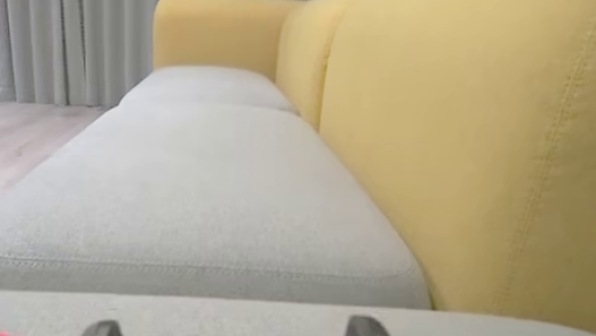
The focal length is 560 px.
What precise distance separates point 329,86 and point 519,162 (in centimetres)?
100.0

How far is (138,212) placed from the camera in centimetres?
65.3

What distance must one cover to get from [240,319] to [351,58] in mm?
1025

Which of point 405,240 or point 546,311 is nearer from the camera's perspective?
point 546,311

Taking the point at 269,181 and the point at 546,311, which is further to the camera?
the point at 269,181

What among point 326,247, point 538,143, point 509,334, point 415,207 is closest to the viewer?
point 509,334

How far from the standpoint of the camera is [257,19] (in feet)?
8.989

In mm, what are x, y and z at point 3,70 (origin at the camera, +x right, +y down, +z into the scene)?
(-1803, -606, 3423)

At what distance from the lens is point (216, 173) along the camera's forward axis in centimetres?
81.8

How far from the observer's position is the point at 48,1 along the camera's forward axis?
3.393 m

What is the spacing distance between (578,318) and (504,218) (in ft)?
0.410

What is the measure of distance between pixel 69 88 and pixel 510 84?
3361mm

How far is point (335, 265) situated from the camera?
63.0cm

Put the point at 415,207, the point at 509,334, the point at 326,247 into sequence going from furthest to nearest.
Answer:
the point at 415,207 → the point at 326,247 → the point at 509,334

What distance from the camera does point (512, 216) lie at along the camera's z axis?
23.10 inches

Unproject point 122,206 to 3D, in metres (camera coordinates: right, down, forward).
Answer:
(-0.210, 0.044, 0.659)

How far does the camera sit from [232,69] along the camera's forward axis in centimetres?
257.7

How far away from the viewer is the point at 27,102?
3478 mm

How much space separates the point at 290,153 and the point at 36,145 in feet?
5.801

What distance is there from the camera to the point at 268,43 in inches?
108.67

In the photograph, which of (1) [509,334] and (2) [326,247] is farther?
(2) [326,247]

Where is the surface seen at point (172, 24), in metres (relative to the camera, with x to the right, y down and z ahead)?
(-0.595, -0.663, 2.764)

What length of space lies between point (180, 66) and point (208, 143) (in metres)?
1.856
